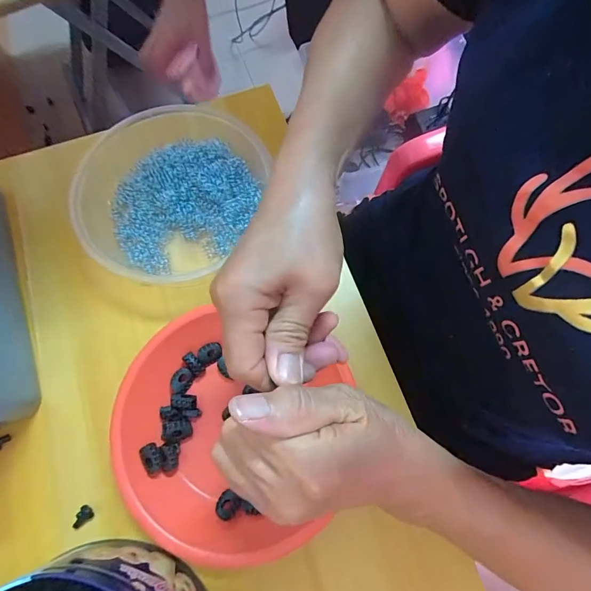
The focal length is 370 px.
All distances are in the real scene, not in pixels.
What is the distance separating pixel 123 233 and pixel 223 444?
0.255 metres

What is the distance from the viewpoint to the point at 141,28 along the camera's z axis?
1.056m

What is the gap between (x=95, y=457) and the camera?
1.047 ft

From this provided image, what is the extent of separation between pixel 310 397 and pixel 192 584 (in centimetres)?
20.3

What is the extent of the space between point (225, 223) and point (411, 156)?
0.823ft

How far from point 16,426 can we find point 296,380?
0.924 feet

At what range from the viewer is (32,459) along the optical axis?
12.28 inches

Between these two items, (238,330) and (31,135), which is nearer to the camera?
(238,330)

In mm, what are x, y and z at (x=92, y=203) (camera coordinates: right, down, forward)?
(-206, -94, 374)

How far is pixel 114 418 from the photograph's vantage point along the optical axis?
11.79 inches

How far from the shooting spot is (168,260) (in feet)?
1.184

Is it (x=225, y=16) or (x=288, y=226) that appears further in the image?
(x=225, y=16)

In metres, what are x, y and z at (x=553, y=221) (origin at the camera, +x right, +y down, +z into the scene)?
(0.123, -0.035, 0.175)

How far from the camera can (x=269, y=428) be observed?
0.548 feet

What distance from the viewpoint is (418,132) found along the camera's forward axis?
0.701 metres

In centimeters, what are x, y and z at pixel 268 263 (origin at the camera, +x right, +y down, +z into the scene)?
(-1.4, -1.6, 18.7)

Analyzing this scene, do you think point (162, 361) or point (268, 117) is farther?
point (268, 117)

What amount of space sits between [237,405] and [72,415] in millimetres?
242

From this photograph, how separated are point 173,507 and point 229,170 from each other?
0.307 metres

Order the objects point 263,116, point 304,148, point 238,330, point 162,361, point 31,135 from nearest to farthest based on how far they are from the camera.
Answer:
point 238,330
point 304,148
point 162,361
point 263,116
point 31,135

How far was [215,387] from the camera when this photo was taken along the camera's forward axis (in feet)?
1.067

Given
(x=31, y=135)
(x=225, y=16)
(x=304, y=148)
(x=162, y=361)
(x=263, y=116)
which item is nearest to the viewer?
(x=304, y=148)

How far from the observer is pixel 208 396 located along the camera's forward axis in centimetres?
32.3
